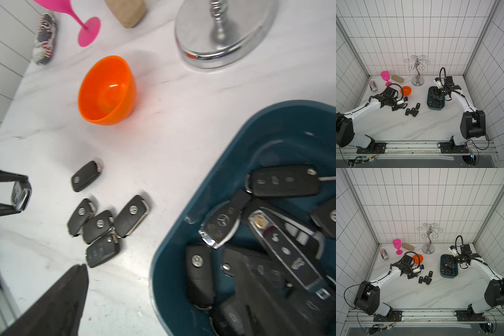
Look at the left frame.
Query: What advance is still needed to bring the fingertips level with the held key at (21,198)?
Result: About 6.0 inches.
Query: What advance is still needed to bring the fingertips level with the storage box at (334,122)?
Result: About 4.1 inches.
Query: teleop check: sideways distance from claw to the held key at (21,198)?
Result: Left: 7.6 inches.
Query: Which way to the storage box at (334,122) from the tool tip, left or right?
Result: Right.
